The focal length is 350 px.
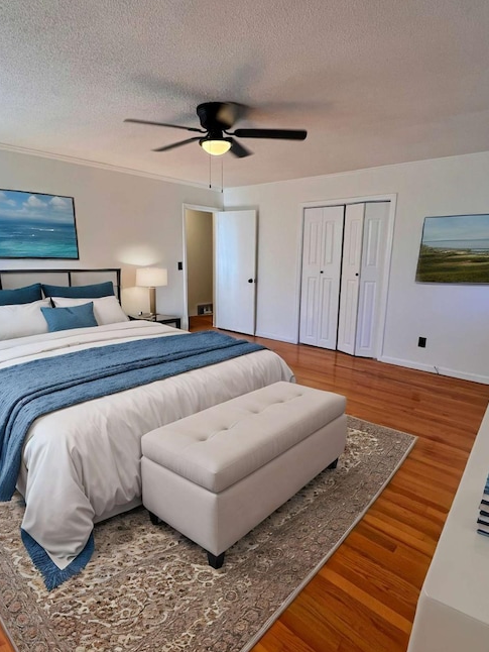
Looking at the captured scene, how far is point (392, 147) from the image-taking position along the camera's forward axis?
352cm

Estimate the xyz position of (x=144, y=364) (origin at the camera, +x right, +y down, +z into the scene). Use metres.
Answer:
(-0.68, 0.26, 2.42)

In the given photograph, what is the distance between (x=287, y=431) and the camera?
184 cm

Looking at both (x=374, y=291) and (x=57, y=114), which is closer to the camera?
(x=57, y=114)

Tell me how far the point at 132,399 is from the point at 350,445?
5.35ft

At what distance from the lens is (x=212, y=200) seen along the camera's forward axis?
19.0 feet

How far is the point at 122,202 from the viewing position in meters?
4.54

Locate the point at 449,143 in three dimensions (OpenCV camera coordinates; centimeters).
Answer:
(196, -175, 338)

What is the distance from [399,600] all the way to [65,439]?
162 centimetres

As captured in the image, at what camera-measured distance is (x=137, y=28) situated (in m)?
1.67

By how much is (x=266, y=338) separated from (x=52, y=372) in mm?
3926

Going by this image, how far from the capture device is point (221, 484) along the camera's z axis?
4.99 feet

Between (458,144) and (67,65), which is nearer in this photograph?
(67,65)

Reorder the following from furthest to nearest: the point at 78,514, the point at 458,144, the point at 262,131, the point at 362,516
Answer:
1. the point at 458,144
2. the point at 262,131
3. the point at 362,516
4. the point at 78,514

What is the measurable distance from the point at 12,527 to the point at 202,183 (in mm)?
4861

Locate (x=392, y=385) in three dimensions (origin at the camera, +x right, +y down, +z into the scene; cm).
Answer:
(160, 63, 386)

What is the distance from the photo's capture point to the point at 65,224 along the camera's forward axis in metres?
4.03

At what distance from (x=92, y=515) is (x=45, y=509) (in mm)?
215

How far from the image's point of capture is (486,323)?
3832 mm

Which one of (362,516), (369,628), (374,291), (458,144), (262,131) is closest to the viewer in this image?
(369,628)

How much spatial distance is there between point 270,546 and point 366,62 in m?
2.60

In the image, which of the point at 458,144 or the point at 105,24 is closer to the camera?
the point at 105,24

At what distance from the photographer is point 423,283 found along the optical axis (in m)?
4.16
